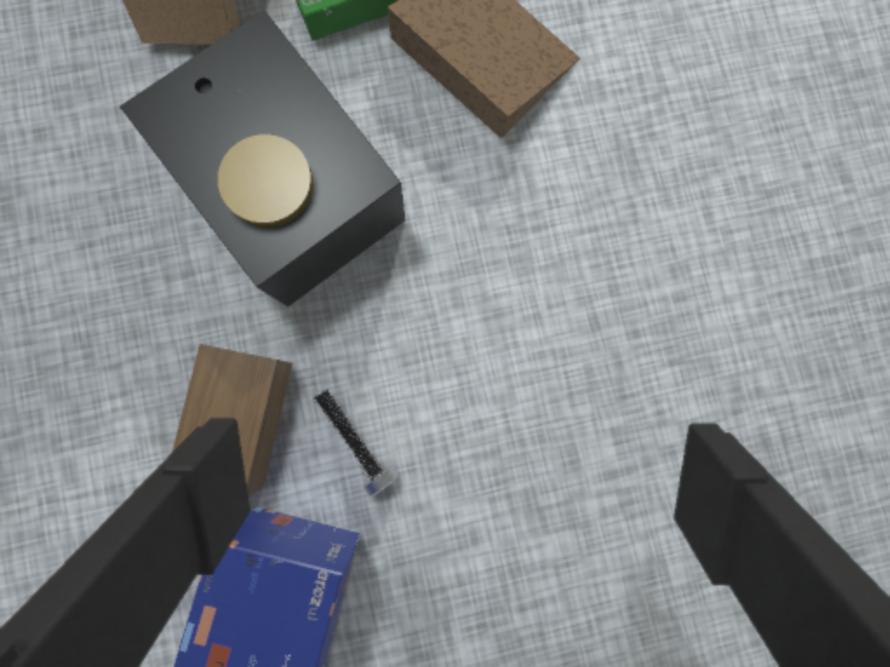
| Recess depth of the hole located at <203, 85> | 0.5 cm |
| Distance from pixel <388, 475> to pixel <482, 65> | 23.4 cm |
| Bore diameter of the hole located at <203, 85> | 0.8 cm |
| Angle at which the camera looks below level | 83 degrees |
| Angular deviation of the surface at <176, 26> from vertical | 25 degrees |
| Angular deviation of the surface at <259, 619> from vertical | 90 degrees |
